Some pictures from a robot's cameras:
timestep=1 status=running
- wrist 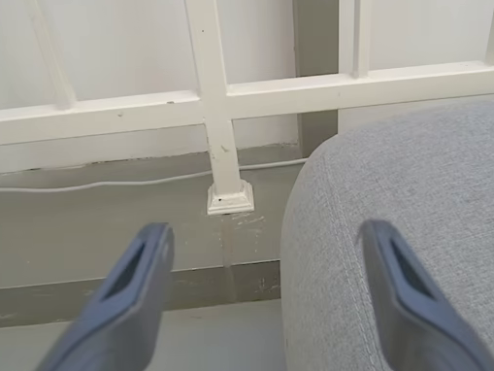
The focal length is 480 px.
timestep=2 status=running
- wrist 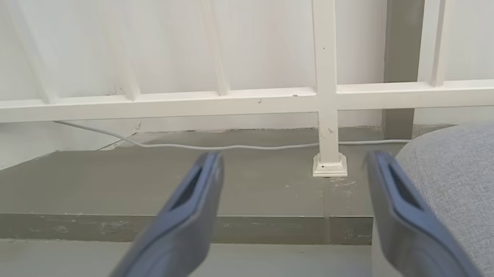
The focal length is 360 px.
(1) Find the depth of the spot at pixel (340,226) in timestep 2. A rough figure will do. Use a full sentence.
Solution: Relative to the camera, the spot at pixel (340,226) in timestep 2 sits at a depth of 640 mm.
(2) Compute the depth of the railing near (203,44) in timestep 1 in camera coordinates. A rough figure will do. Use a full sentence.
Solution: The estimated depth of the railing near (203,44) in timestep 1 from the camera is 602 mm.
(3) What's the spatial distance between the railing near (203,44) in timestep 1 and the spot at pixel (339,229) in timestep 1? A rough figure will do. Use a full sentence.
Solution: The estimated distance from the spot at pixel (339,229) in timestep 1 to the railing near (203,44) in timestep 1 is 384 mm.
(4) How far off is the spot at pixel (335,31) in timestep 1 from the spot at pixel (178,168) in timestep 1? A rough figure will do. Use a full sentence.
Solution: From the spot at pixel (178,168) in timestep 1 to the spot at pixel (335,31) in timestep 1 it is 355 mm.
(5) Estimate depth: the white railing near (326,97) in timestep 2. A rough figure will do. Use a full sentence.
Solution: Along the camera's viewing axis, the white railing near (326,97) in timestep 2 is 661 mm out.
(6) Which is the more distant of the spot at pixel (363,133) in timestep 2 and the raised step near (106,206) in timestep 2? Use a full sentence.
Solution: Of the spot at pixel (363,133) in timestep 2 and the raised step near (106,206) in timestep 2, the more distant from the viewpoint is the spot at pixel (363,133) in timestep 2.
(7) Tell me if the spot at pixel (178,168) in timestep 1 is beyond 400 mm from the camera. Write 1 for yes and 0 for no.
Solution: 1
